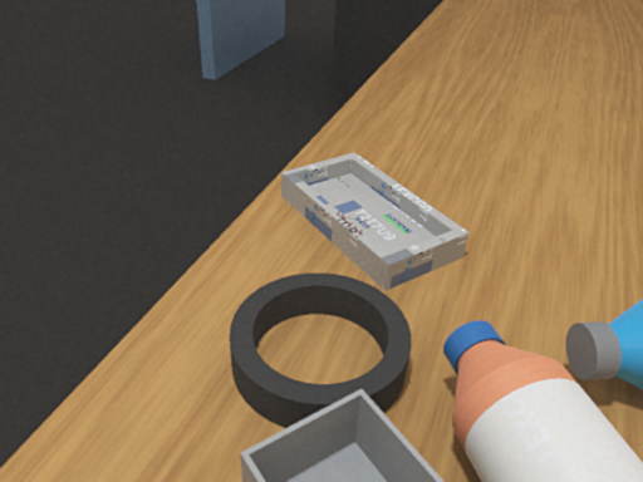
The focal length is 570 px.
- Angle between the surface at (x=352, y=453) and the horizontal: 1 degree
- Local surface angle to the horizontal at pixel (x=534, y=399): 16 degrees
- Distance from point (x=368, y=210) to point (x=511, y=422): 23.7 centimetres
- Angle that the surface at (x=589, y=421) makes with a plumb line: 75 degrees
